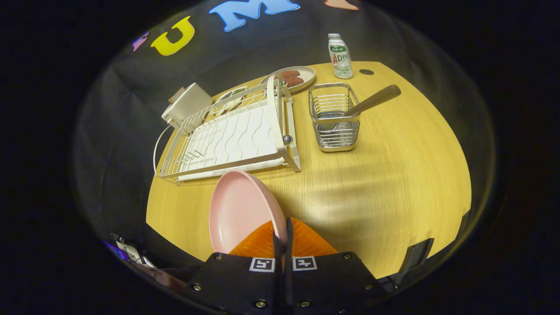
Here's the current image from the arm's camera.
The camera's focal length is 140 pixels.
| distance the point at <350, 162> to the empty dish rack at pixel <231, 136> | 31.3 cm. |
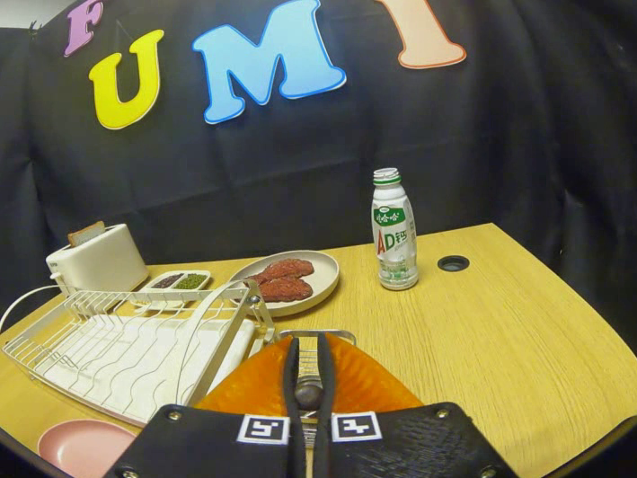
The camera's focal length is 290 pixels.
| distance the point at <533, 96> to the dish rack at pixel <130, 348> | 100.4 cm. |
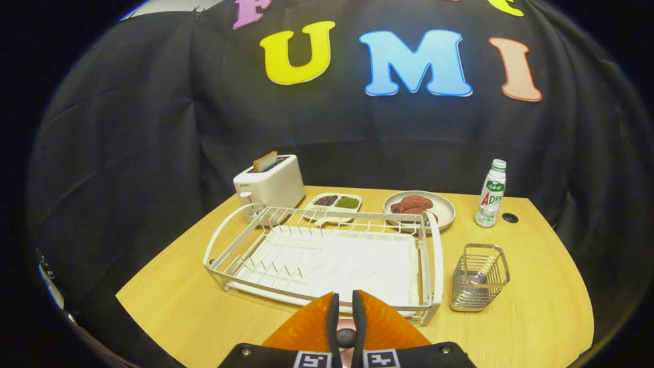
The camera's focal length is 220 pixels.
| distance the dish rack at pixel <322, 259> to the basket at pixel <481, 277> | 33.4 cm. |
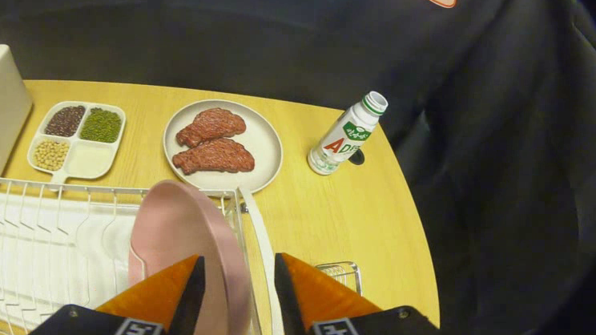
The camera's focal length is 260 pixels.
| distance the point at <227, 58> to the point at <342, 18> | 26.0 cm. |
